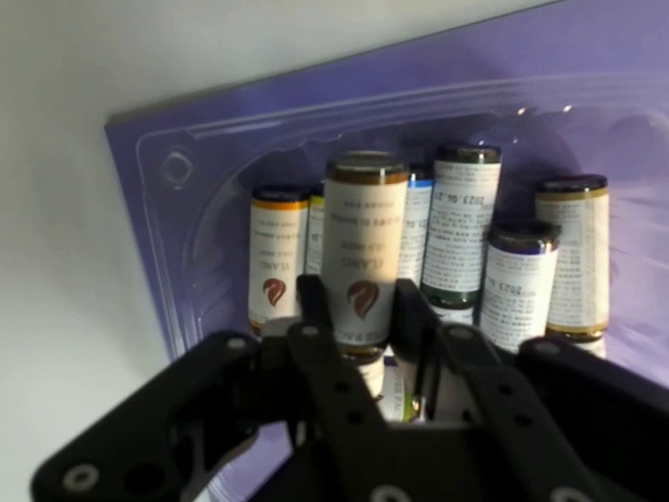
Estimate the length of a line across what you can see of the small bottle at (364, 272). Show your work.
Actual size: about 2.5 cm
Endpoints: (321, 268), (397, 276)
Apparent size = sqrt((397 - 321)^2 + (276 - 268)^2) = 76 px
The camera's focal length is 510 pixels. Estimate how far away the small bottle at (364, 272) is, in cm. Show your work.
Distance = focal length * actual size / apparent size = 510 * 2.5 / 76 = 16.8 cm
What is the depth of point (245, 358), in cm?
11.8
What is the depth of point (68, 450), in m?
0.087
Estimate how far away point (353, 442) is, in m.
0.082
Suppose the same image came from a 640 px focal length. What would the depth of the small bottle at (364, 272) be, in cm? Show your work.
Distance = focal length * actual size / apparent size = 640 * 2.5 / 76 = 21.1 cm
